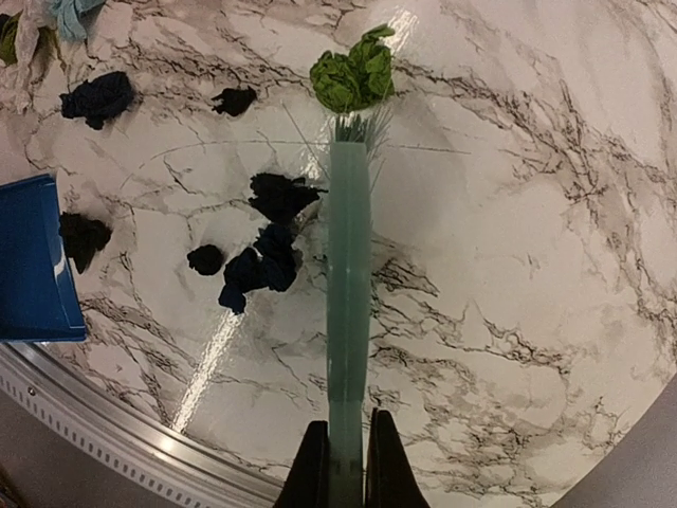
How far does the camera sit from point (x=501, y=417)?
0.248m

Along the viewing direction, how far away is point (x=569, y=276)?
0.212m

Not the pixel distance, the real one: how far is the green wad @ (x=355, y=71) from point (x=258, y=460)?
0.291m

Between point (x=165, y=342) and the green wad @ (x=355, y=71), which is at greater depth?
point (x=165, y=342)

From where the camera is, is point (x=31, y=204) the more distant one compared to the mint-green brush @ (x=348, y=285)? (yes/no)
yes

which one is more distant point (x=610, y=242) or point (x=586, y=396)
point (x=586, y=396)

